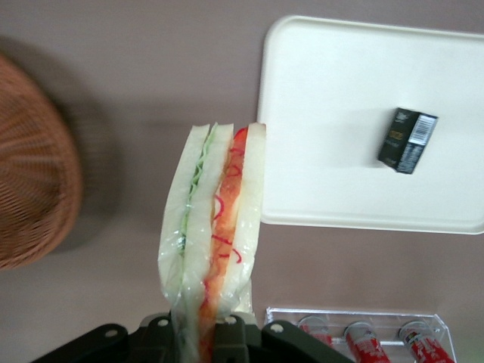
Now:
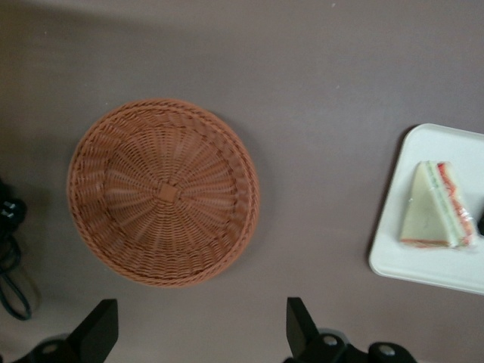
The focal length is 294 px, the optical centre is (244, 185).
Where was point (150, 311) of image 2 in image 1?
[11, 295]
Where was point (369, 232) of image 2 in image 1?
hidden
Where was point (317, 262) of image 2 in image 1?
hidden
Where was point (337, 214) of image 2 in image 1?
hidden
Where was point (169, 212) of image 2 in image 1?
out of view
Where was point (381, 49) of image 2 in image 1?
out of view
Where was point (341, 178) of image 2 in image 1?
[194, 110]
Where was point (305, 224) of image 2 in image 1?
[162, 174]
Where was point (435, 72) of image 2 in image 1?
out of view
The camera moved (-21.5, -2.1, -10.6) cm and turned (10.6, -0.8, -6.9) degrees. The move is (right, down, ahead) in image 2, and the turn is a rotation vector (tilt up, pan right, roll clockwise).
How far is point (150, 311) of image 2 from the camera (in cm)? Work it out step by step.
Same point in image 1: (11, 295)
Lens distortion: small
Without the rotation = (11, 295) rotated by (-10.6, 0.8, 6.9) degrees = (-17, 328)
Shift in x = -17 − 150 = -167 px
Pixels from centre = -17 − 244 = -261 px
Depth = (focal length × move right − pixels from centre × move ahead) ÷ shift = (294 × (-21.5) − (-261) × (-10.6)) ÷ (-167) = (-6321 − 2766.6) ÷ (-167) = -9087.6 ÷ (-167) = 54.4 cm
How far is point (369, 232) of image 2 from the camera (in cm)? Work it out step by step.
Same point in image 1: hidden, so can't triangulate
Estimated depth ≈ 51.2 cm
